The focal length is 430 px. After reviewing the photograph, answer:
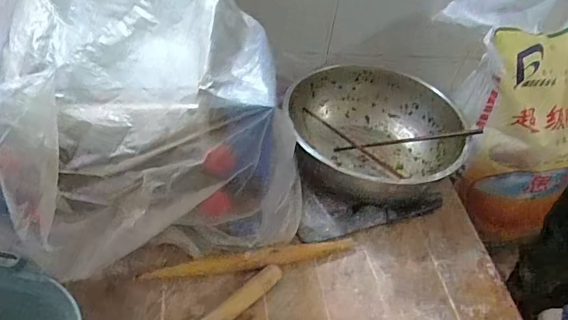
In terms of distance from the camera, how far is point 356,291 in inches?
23.30

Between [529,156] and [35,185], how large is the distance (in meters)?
0.851

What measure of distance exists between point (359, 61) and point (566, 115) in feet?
1.417

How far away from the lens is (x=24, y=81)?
43.0cm

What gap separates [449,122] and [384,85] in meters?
0.141

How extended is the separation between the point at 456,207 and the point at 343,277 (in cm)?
24.9

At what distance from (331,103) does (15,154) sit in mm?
549

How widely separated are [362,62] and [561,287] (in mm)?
746

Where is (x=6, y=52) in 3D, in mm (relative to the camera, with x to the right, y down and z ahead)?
(-287, -111, 443)

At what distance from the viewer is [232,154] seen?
457 mm

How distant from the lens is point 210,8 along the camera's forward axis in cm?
50.0

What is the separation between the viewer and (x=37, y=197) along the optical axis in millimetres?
436

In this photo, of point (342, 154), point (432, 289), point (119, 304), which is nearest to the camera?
point (119, 304)

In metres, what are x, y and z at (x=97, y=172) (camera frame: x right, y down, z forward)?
(-0.196, 0.013, 0.450)

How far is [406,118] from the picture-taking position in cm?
82.0

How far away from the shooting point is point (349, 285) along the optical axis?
1.958 feet

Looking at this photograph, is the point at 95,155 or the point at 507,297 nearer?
the point at 95,155

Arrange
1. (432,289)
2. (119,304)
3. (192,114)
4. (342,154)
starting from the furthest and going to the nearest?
(342,154), (432,289), (119,304), (192,114)

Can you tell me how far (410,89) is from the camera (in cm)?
81.5

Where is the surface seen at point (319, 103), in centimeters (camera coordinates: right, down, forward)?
(6.8, -10.8, 82.0)

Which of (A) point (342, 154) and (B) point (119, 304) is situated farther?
(A) point (342, 154)

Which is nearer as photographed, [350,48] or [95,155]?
[95,155]

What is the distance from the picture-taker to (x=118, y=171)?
0.453 meters
